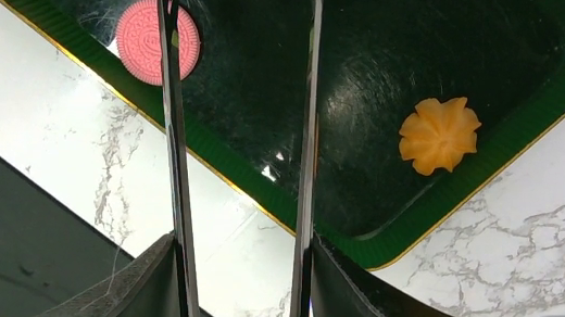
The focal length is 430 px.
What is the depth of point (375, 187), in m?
0.251
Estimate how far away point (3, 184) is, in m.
0.273
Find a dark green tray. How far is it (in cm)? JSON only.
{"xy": [467, 22], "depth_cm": 21.4}
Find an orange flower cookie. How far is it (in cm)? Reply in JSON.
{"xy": [439, 134], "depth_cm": 22.6}
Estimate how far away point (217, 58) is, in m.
0.230
